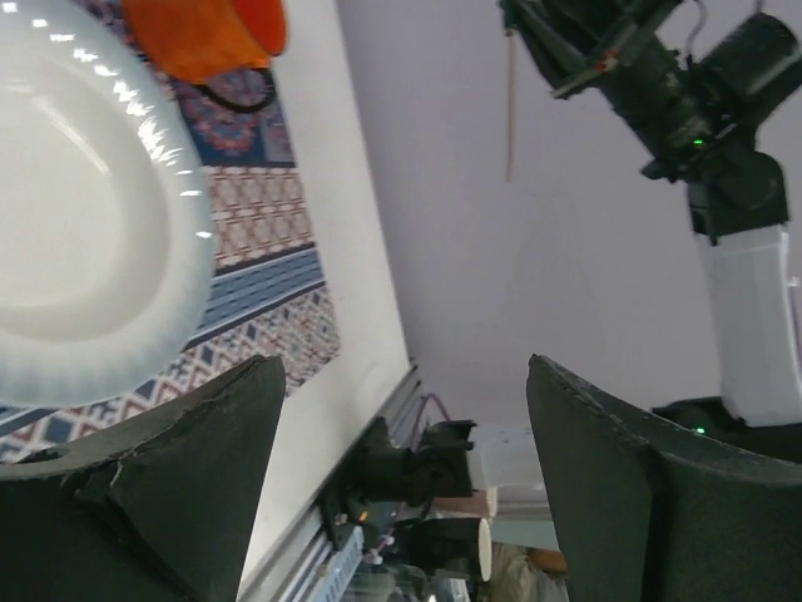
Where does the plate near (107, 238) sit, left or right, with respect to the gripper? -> left
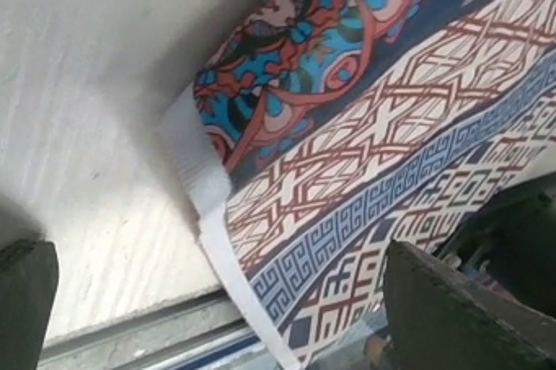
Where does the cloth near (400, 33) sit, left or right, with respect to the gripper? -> right
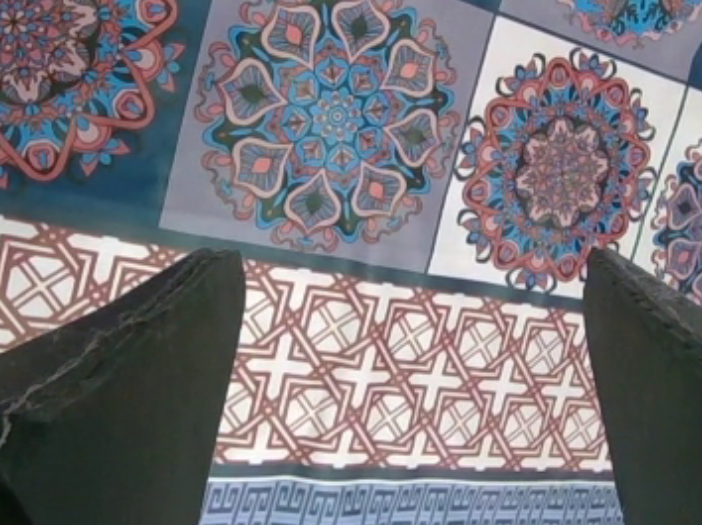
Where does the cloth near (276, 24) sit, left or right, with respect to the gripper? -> left
